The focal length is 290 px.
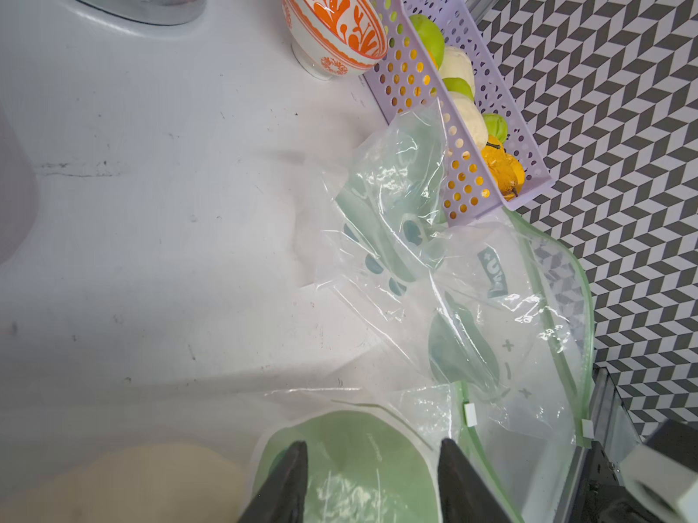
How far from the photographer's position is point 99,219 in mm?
161

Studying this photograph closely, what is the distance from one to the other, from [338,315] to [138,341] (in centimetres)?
12.8

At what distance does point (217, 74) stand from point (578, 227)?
0.641 meters

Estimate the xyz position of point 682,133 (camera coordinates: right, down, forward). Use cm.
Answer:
(51.5, -18.8, 44.8)

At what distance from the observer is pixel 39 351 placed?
13.0 cm

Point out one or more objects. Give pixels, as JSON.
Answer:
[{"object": "pale cream pear", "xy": [169, 480]}]

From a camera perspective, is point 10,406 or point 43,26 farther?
point 43,26

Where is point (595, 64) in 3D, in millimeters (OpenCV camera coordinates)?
(419, -314, 506)

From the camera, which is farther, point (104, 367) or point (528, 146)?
point (528, 146)

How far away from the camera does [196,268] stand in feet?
0.594

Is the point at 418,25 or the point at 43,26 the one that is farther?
the point at 418,25

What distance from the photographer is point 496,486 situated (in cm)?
23.5

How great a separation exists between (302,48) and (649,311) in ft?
2.243

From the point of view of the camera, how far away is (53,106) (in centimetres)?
16.9

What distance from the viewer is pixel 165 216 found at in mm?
181

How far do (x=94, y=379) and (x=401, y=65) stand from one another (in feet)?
1.184

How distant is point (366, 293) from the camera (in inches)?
10.12

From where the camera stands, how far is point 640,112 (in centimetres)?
47.8
